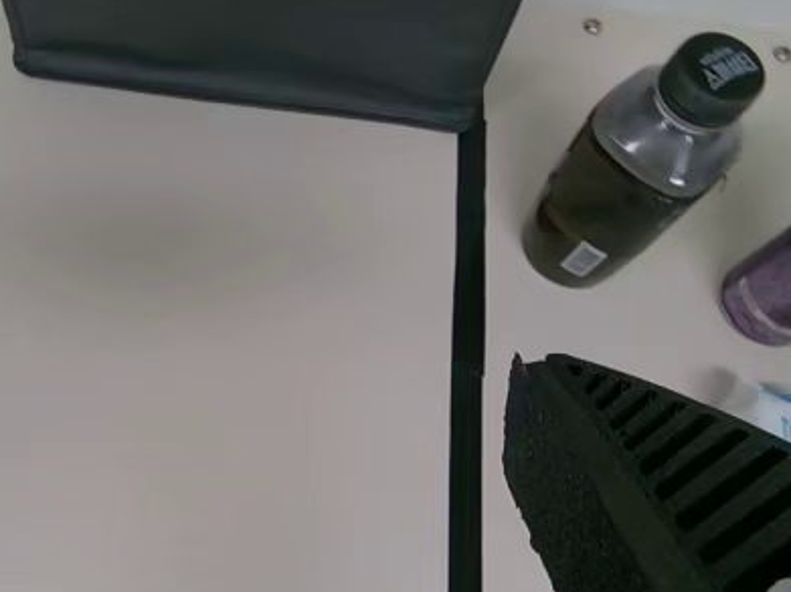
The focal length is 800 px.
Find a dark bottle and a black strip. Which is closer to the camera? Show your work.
Dark bottle: pixel (660, 138), depth ~ 36.7 cm
Black strip: pixel (472, 162), depth ~ 51.3 cm
Comparison: 36.7 < 51.3
Answer: dark bottle
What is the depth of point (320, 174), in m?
0.501
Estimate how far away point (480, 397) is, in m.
0.452
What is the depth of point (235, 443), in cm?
43.2
